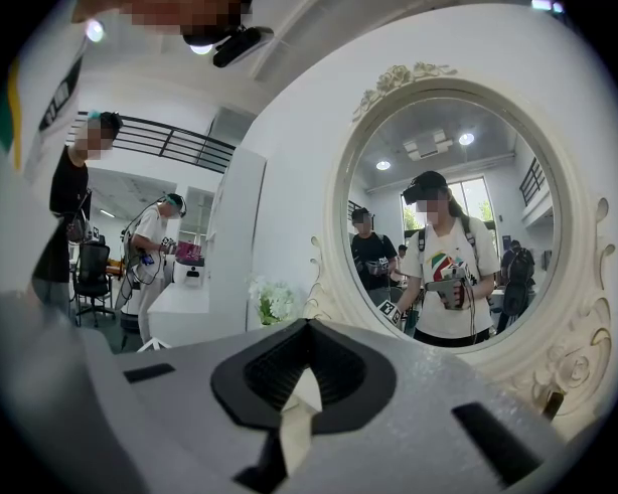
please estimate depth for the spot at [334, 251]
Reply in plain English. The spot at [334, 251] appears at a camera distance of 367 mm.
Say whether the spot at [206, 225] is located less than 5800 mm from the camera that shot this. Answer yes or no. Yes
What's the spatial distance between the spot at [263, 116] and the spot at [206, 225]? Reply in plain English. The 3D distance between the spot at [263, 116] and the spot at [206, 225] comes to 2485 mm.
